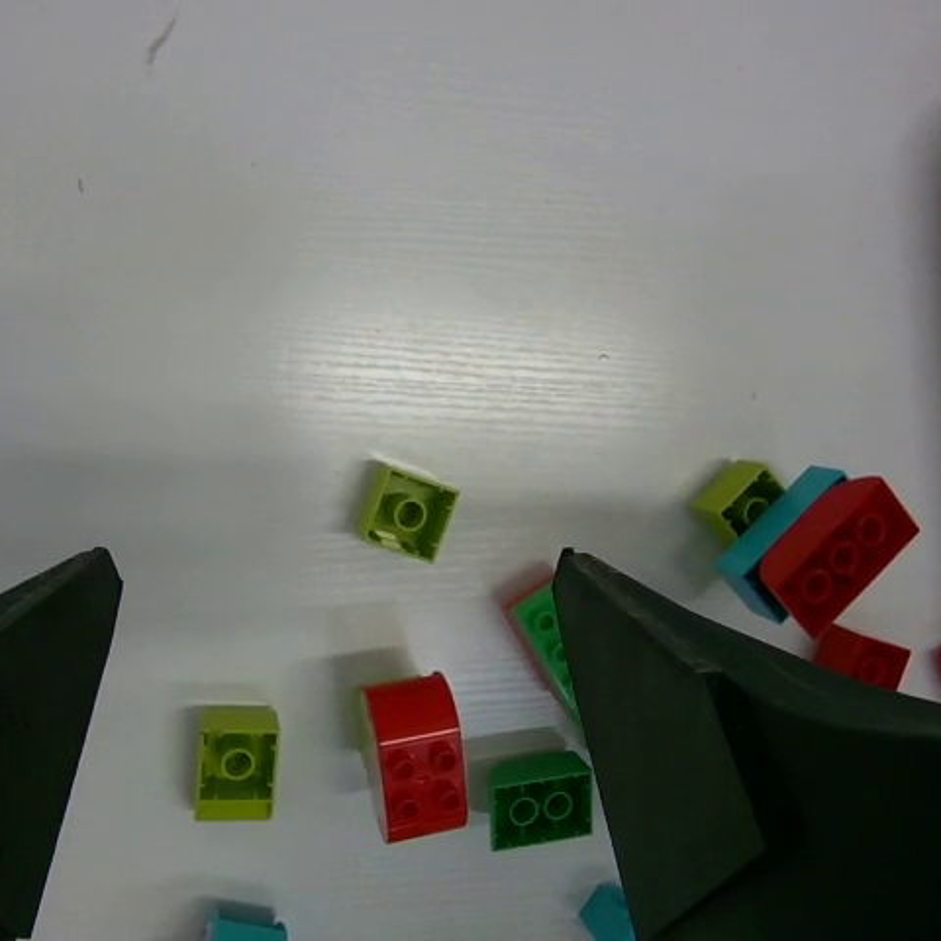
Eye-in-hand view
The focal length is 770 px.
Using only one horizontal arrow key, which one, right or left, walks a crosshair from the cyan brick near (742,559) onto the green brick near (542,792)?
left
If the image were rotated 90 degrees counterclockwise, would the green brick near (542,792) be above or below the cyan brick near (742,559)?
below
A horizontal line sweeps up the photo from the bottom edge. Which of the red lego near (410,714) or the cyan brick near (742,559) does it touch first?
the red lego
